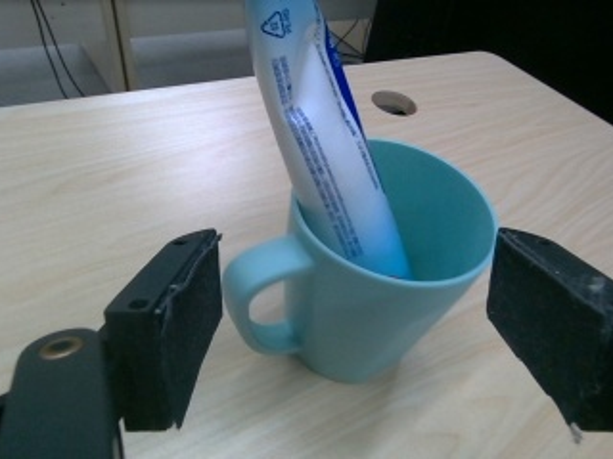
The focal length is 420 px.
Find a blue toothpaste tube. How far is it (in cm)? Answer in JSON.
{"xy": [295, 58], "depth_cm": 14.1}
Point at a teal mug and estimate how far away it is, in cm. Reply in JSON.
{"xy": [361, 312], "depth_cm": 15.8}
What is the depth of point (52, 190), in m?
0.277
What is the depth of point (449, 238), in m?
0.201
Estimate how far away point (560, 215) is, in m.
0.354
